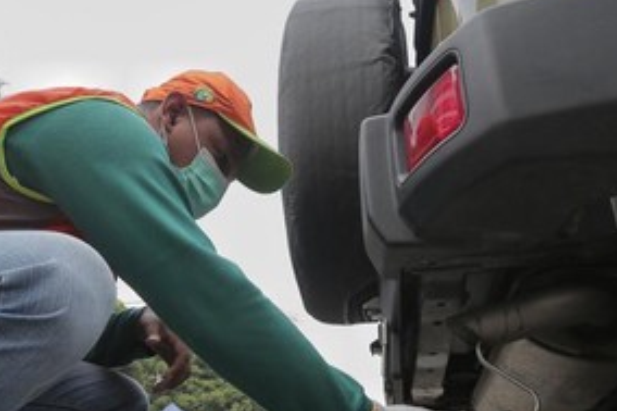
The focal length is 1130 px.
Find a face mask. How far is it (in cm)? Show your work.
Location: (200, 177)
Opposite edges: (190, 107), (205, 214)
Size in the image = sqrt((205 - 190)^2 + (214 - 107)^2) = 108 px
True size: about 15.9 cm
Depth = focal length * true size / size in the image = 1130 * 15.9 / 108 = 166.4 cm
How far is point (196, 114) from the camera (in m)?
1.657
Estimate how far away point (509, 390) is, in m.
1.753
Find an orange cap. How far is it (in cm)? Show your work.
Location: (237, 116)
Opposite edges: (181, 72), (285, 181)
Size in the image = sqrt((285 - 181)^2 + (181 - 72)^2) = 151 px
True size: about 22.3 cm
Depth = focal length * true size / size in the image = 1130 * 22.3 / 151 = 166.9 cm
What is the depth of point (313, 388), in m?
1.392
